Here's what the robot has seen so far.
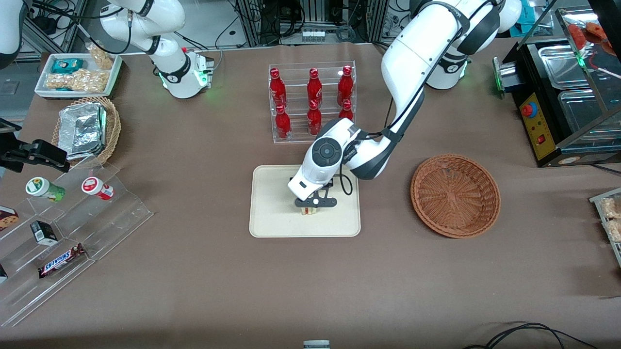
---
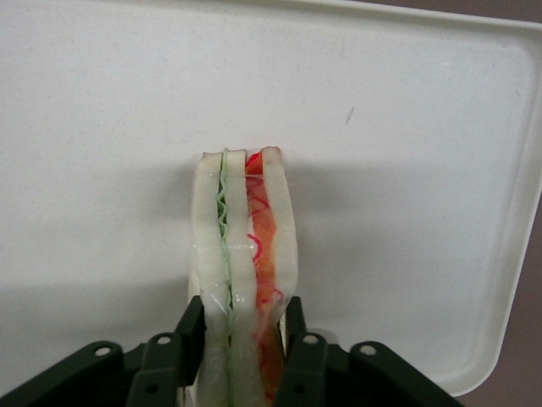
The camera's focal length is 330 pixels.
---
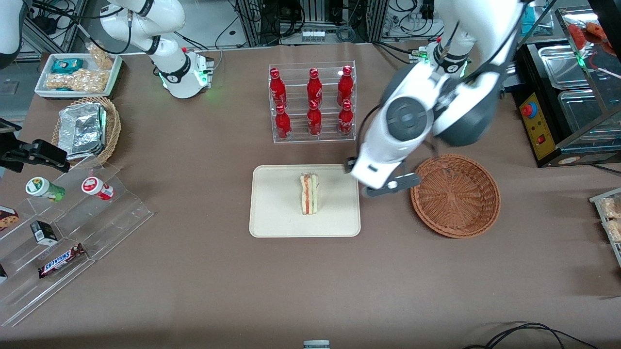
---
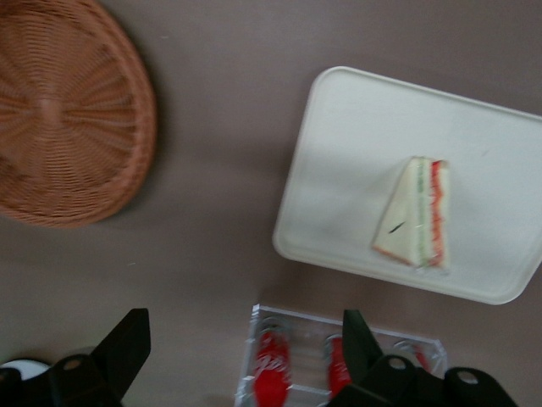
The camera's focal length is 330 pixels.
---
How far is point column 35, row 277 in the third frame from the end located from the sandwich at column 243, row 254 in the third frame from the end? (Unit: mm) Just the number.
135
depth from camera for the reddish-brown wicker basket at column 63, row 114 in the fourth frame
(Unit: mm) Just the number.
417
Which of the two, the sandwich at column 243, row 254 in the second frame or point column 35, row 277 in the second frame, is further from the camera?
point column 35, row 277 in the second frame
